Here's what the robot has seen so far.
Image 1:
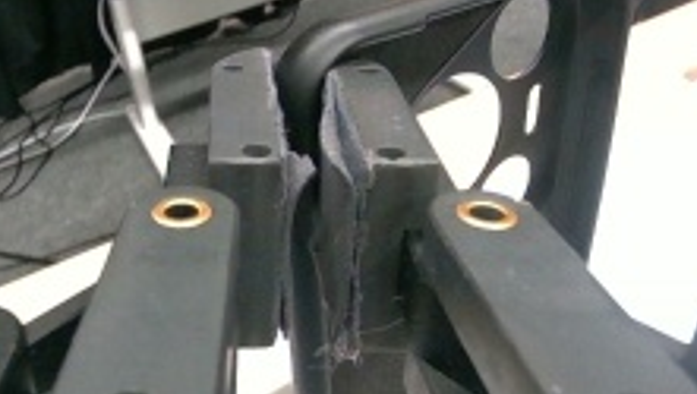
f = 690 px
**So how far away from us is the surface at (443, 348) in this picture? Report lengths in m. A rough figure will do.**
0.08 m

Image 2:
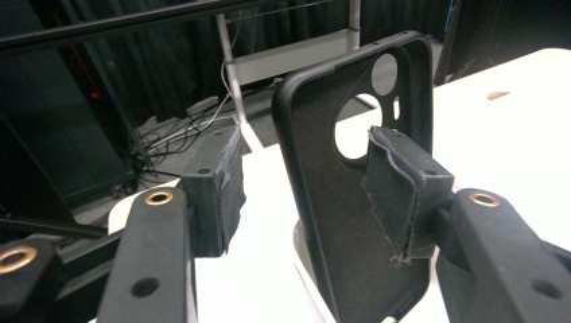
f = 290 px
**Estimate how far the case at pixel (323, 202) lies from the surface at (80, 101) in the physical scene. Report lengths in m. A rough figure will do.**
1.24 m

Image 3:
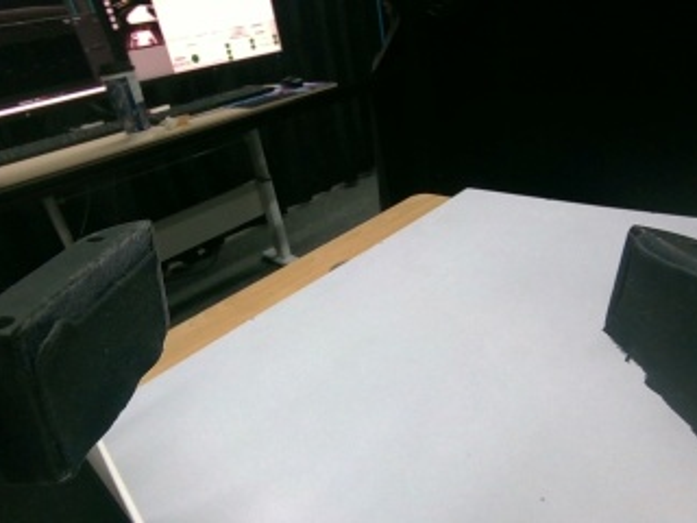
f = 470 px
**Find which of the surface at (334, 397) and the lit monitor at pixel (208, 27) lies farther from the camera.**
the lit monitor at pixel (208, 27)

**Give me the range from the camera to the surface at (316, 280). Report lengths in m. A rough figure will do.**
0.60 m

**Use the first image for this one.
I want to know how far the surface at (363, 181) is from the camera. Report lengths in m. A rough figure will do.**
0.09 m

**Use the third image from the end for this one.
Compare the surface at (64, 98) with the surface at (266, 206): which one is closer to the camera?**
the surface at (266, 206)

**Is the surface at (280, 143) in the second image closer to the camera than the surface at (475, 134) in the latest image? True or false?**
true

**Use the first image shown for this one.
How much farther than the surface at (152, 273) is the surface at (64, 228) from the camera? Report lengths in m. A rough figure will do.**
1.37 m

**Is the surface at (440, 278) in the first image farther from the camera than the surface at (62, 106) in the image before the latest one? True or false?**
false

